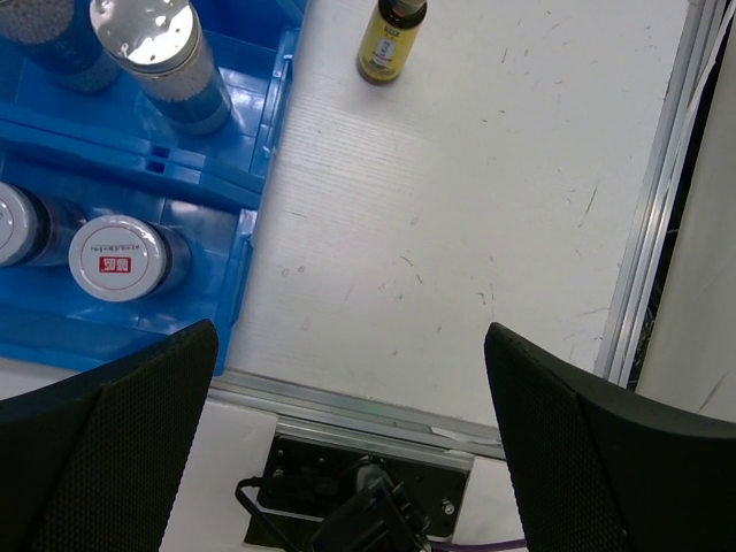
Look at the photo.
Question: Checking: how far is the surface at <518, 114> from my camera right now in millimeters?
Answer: 454 mm

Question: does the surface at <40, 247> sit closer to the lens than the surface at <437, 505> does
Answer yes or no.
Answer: Yes

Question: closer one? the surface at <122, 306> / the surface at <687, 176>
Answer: The surface at <122, 306>

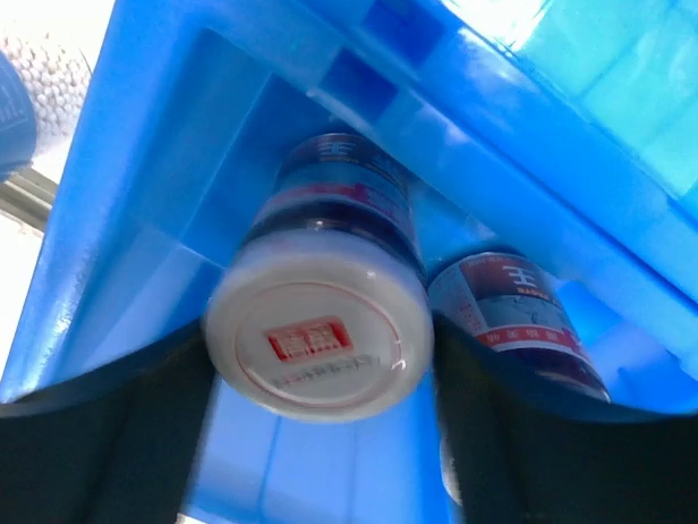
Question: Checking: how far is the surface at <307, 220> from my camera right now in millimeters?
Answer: 115 mm

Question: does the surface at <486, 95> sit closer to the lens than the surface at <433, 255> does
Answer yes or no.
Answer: Yes

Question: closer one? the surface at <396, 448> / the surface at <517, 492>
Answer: The surface at <517, 492>

